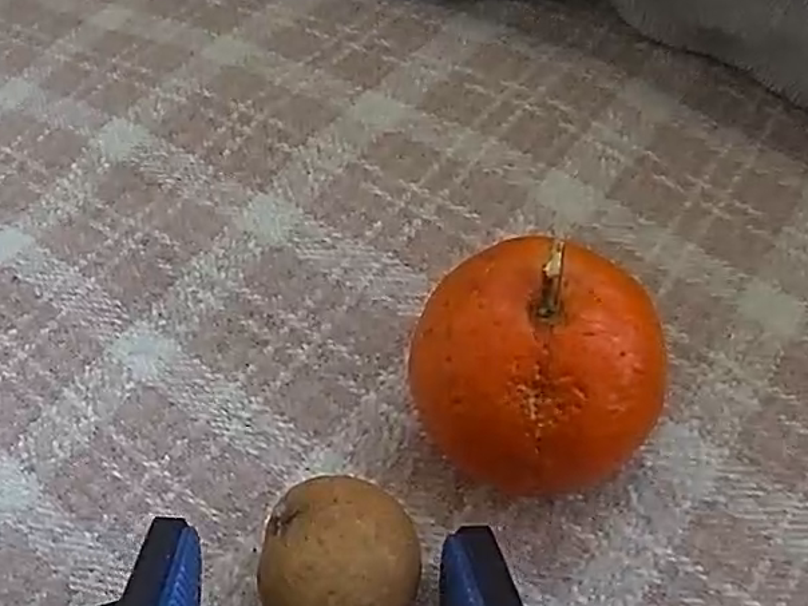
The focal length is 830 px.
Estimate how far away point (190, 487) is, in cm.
14.5
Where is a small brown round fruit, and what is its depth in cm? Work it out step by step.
Location: (339, 553)
Edge pixels: (261, 551), (418, 582)
Size in the image = sqrt((418 - 261)**2 + (582 - 551)**2) = 160 px
Physical size ~ 2.4 cm
Depth = focal length * physical size / size in the image = 830 * 2.4 / 160 = 12.4 cm
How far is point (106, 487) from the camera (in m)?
0.147
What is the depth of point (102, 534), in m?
0.142
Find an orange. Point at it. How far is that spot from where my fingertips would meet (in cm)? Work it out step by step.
Where the fingertips would meet: pixel (319, 565), depth ~ 12.9 cm
Orange: pixel (539, 353), depth ~ 11.4 cm
Forward = object depth - fingertip depth = 11.4 - 12.9 = -1.5 cm
Right of the fingertips ~ 3.1 cm
Down from the fingertips ~ -3.4 cm
Distance = sqrt(forward**2 + right**2 + down**2) = sqrt((-1.5)**2 + 3.1**2 + (-3.4)**2) = 4.8 cm
